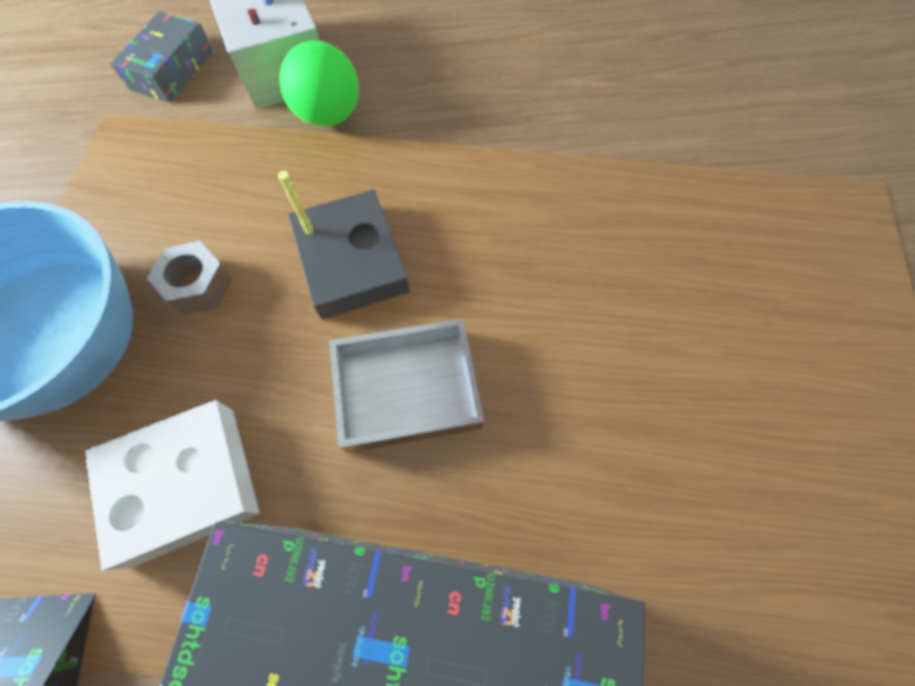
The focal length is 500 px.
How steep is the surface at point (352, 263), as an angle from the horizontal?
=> 0°
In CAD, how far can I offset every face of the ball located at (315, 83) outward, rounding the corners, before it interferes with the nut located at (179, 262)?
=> 0.12 m
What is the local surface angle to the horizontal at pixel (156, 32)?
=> 0°
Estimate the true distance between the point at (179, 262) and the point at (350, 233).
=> 0.11 m
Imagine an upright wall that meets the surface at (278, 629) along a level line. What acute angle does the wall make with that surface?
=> 90°
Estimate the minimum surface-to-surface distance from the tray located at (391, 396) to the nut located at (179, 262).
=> 0.09 m
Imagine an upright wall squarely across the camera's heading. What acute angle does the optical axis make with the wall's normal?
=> 68°
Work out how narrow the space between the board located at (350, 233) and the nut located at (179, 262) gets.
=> 0.05 m
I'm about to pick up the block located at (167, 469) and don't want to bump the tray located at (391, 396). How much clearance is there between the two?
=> 0.05 m
